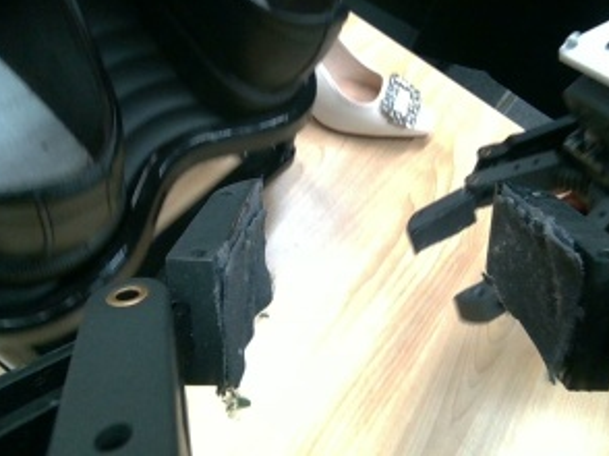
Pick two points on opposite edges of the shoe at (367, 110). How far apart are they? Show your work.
Real size ≈ 6.5 cm
Edge pixels: (354, 133), (385, 79)
Apparent size = √((385 − 354)² + (133 − 79)²) = 62 px
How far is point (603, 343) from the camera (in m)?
0.076
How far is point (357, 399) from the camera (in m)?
0.319
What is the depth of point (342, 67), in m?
0.466
